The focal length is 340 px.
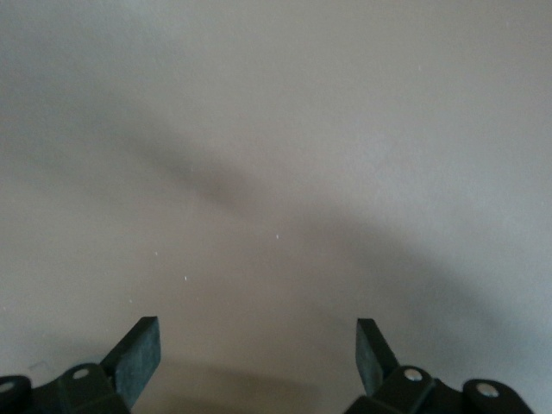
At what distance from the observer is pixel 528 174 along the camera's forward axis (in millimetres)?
302

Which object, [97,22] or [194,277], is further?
[194,277]

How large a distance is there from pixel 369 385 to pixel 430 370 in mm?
284

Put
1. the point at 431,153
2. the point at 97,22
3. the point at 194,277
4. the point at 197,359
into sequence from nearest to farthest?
the point at 97,22
the point at 431,153
the point at 194,277
the point at 197,359

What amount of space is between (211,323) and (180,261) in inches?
2.83

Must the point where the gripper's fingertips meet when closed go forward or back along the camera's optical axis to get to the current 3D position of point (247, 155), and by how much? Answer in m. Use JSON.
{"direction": "forward", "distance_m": 0.123}

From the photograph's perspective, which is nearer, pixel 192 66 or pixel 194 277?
pixel 192 66

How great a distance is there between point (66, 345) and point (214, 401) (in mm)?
161

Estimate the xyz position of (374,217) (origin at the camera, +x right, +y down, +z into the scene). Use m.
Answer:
(0.088, 0.007, 0.307)

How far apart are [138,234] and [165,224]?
0.087 feet

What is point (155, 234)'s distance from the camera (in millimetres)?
303

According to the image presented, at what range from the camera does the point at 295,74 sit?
27.1 cm

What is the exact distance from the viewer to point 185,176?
290mm

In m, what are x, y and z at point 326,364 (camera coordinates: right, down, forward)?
(0.050, 0.162, 0.350)

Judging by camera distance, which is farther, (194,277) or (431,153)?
(194,277)

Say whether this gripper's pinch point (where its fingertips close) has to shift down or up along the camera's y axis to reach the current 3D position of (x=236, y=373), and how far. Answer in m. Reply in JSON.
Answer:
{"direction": "down", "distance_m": 0.108}

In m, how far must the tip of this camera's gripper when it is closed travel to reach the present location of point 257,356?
0.200

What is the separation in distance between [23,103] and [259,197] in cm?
20.6

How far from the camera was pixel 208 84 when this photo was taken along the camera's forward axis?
271 mm

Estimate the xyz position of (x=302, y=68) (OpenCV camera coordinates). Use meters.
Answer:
(0.019, -0.115, 0.270)

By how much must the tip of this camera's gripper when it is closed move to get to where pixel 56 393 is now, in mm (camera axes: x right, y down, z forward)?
(-56, -7, -65)

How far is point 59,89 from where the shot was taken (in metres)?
0.267

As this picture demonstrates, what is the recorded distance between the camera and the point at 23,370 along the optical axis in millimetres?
337

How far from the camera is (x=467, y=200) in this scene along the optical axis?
1.005 feet

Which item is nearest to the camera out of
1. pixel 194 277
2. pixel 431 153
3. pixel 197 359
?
pixel 431 153

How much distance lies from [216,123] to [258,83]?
0.048 m

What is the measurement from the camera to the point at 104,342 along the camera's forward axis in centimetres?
33.2
